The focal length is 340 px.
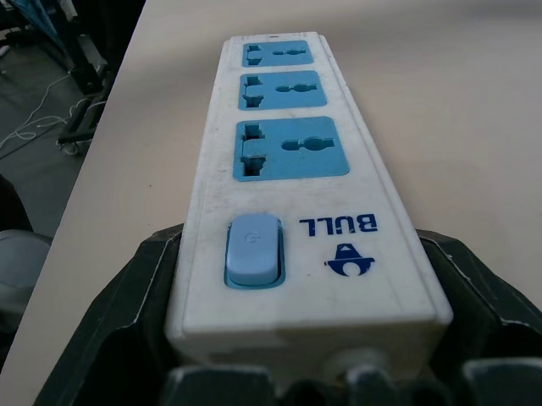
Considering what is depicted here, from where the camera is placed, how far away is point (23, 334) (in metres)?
0.111

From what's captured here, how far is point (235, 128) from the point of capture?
0.106 meters

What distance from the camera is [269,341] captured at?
0.062 m

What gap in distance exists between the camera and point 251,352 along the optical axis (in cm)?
6.3

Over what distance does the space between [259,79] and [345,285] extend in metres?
0.097

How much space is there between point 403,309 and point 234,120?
77 millimetres

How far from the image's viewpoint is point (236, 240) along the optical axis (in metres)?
0.070

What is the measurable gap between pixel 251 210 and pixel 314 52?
10.9 cm

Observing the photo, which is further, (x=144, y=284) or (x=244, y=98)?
(x=244, y=98)

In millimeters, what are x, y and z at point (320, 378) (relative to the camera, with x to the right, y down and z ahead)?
(11, 35, 66)

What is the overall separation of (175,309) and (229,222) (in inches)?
0.86

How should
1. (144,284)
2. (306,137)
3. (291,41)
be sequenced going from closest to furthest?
(144,284)
(306,137)
(291,41)

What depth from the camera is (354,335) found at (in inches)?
2.42

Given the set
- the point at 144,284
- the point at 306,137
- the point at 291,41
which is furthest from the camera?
the point at 291,41

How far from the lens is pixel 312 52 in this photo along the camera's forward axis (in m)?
0.157

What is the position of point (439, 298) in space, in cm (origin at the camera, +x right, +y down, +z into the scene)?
(3.2, 1.8, 6.2)

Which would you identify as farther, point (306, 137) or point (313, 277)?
point (306, 137)

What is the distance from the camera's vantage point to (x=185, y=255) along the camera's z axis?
0.071 m

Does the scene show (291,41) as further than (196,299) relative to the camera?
Yes

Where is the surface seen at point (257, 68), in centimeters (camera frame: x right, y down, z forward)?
(-0.4, -5.8, 14.4)

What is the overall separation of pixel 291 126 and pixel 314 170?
25 millimetres

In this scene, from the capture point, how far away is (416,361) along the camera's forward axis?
0.219 feet
